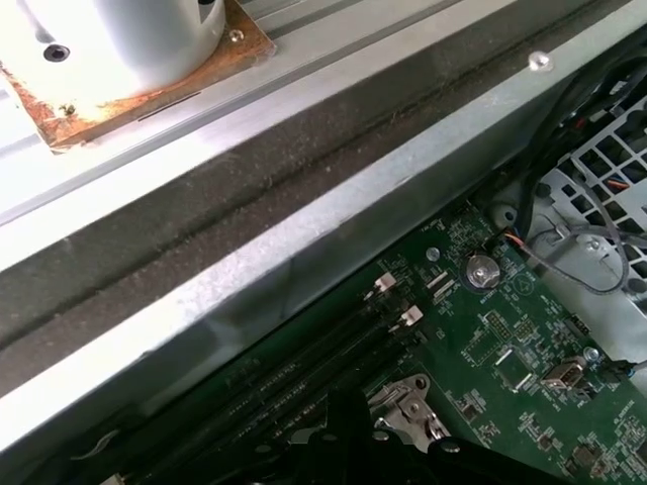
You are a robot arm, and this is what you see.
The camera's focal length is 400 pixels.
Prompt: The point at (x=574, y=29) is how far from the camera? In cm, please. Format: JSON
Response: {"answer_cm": 8.0}

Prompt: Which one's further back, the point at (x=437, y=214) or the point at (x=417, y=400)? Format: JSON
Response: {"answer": "point at (x=437, y=214)"}

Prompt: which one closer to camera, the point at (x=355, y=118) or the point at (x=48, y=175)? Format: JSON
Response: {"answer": "point at (x=355, y=118)"}

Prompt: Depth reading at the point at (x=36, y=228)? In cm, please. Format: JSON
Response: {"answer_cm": 22.0}

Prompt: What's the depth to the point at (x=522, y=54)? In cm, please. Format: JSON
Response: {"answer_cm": 7.6}

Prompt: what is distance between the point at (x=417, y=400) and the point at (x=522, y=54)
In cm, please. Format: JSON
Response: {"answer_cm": 15.8}

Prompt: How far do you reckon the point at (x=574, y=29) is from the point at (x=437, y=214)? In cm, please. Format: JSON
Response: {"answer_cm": 15.1}

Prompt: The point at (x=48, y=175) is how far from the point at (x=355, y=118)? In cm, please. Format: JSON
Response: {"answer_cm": 23.8}

